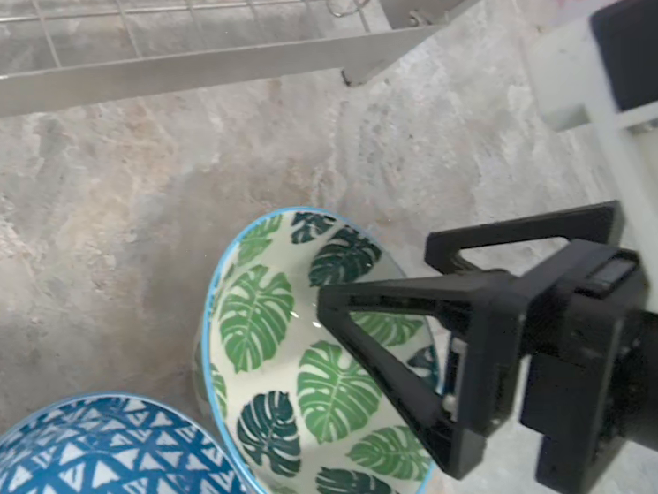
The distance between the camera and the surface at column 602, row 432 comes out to 23.5 cm.
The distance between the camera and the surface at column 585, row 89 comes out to 23.0 cm.
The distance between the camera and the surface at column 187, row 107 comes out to 30.8 cm.
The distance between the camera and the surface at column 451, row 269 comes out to 33.7 cm.
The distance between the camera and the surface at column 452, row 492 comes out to 36.7 cm.
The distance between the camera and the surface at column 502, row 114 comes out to 51.4 cm.
